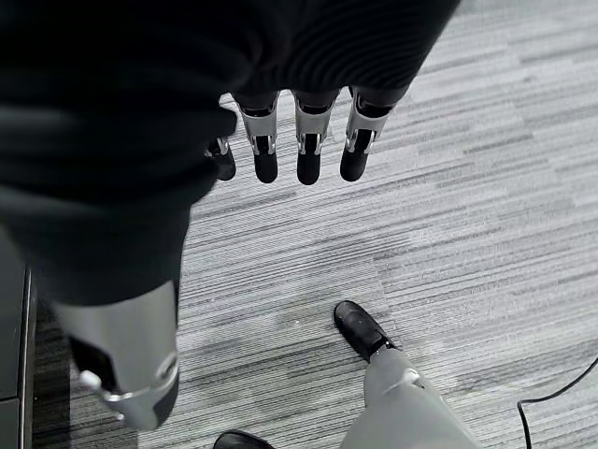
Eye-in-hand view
Of point (493, 424) and point (115, 338), the more remote from the camera is point (493, 424).
Point (459, 183) has a depth from the camera of 665 millimetres.
The distance between the lens and point (546, 375) is 528 millimetres.
The z-distance from the camera to point (538, 288) is 576 millimetres.
The vector from point (115, 338) to point (459, 183) has a length of 751 millimetres.
